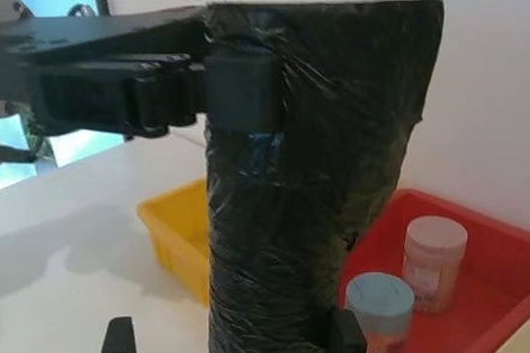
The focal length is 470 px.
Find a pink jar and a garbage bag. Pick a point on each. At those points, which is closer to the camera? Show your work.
Pink jar: at (437, 239), depth ≈ 40.2 cm
Garbage bag: at (297, 191), depth ≈ 12.7 cm
Depths: 12.7 < 40.2
Answer: garbage bag
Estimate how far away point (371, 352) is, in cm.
35.3
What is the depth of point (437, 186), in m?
0.500
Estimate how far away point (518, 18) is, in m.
0.381
